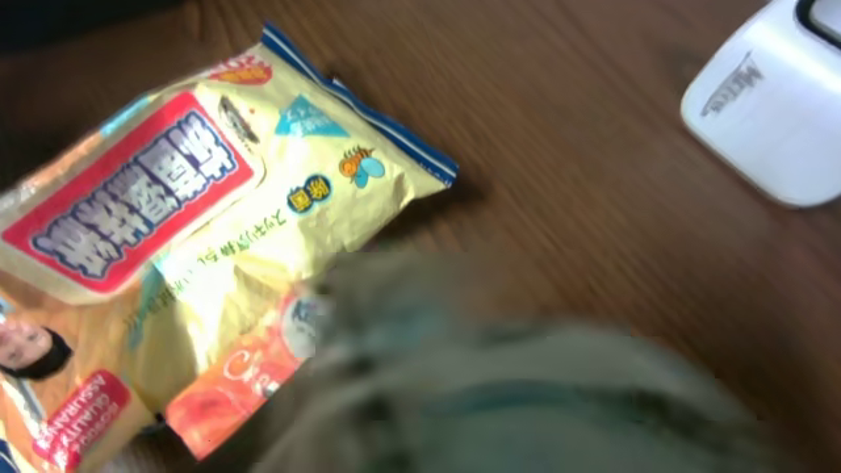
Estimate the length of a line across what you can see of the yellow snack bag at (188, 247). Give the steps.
True span ≈ 9.4 cm
Opposite edges: (97, 133), (252, 327)
Span in pixels = √((252 - 97)² + (327 - 133)²) = 248 px
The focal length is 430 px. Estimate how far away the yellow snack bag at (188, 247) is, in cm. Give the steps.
Distance = focal length · true span / span in pixels = 430 · 9.4 / 248 = 16.3 cm
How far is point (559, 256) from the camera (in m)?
0.215
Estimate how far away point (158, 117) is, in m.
0.165
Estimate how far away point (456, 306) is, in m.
0.199
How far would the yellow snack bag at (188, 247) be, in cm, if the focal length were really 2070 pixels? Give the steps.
Distance = focal length · true span / span in pixels = 2070 · 9.4 / 248 = 78.5 cm
